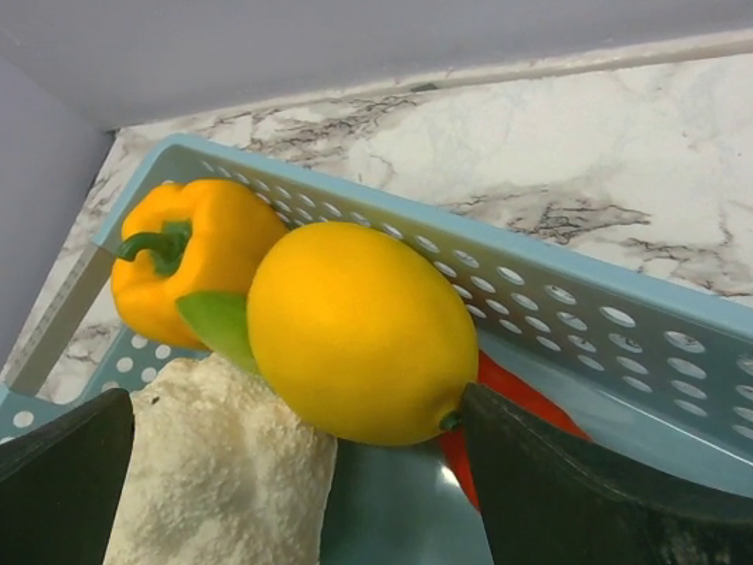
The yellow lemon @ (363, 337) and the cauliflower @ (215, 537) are 8.0 centimetres apart.
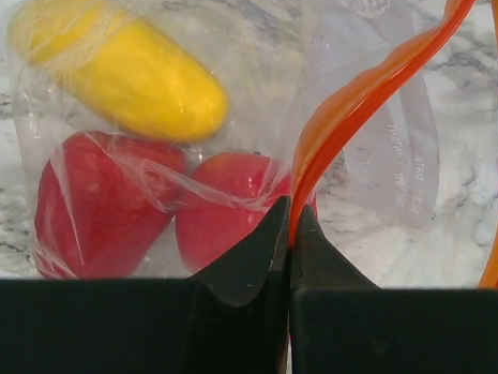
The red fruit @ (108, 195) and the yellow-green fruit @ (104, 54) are 7.7 centimetres apart.
